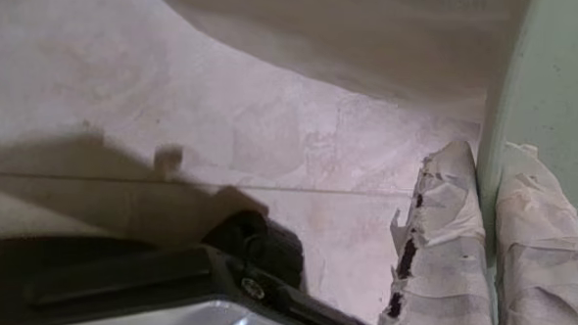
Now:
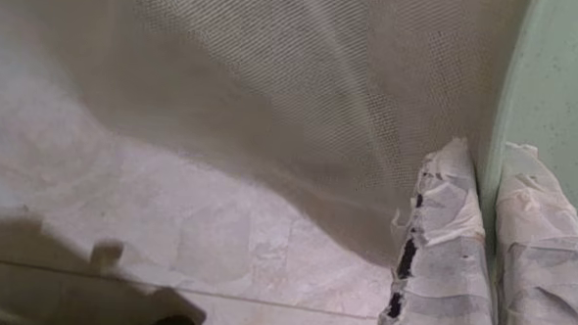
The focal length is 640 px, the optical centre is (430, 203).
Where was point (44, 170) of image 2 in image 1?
[97, 84]
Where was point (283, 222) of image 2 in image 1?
[328, 110]
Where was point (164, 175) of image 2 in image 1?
[209, 76]
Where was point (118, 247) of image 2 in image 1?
[177, 151]
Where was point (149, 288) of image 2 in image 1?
[212, 188]
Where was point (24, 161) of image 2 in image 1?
[76, 76]
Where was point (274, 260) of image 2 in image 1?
[325, 149]
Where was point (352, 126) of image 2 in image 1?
out of view
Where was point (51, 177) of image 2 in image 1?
[104, 90]
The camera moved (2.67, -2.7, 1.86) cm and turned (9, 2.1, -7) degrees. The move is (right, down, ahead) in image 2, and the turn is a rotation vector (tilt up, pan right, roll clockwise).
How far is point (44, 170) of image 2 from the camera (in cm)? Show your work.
In image 1: (97, 84)
Lens distortion: small
With the camera's turn undone = (97, 84) rotated by (-9, -2.1, 7) degrees = (85, 144)
Disparity in x = 85 - 44 = 41 px
Pixels from centre = 85 - 430 = -345 px
Depth = (focal length * move right - pixels from centre * move ahead) / disparity = (640 * 2.67 - (-345) * 1.86) / 41 = (1708.8 - (-641.7)) / 41 = 2350.5 / 41 = 57.3 cm
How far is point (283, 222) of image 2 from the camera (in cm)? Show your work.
In image 1: (328, 110)
Lens distortion: small
With the camera's turn undone = (328, 110) rotated by (-9, -2.1, 7) degrees = (311, 198)
Disparity in x = 311 - 283 = 28 px
Pixels from centre = 311 - 430 = -119 px
Depth = (focal length * move right - pixels from centre * move ahead) / disparity = (640 * 2.67 - (-119) * 1.86) / 28 = (1708.8 - (-221.34)) / 28 = 1930.14 / 28 = 68.9 cm
